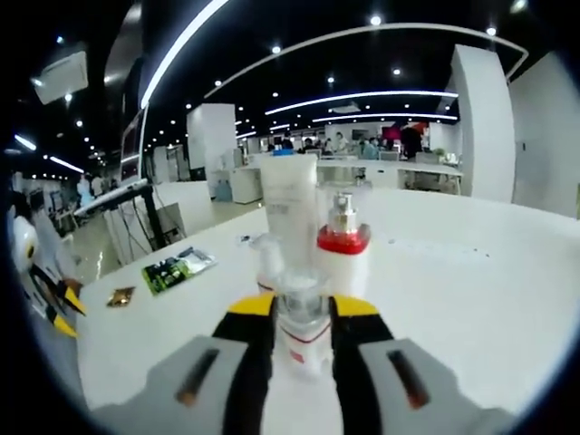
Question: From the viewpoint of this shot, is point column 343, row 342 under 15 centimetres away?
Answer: yep

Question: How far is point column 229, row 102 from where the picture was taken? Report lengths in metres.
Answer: About 4.51 metres.

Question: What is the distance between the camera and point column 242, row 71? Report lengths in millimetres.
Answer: The depth is 2864 millimetres.

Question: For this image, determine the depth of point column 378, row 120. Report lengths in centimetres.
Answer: I'd say 478 centimetres.

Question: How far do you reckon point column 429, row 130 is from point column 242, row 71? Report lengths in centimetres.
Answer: Roughly 521 centimetres.

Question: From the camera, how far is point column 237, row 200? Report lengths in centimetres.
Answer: Approximately 401 centimetres.

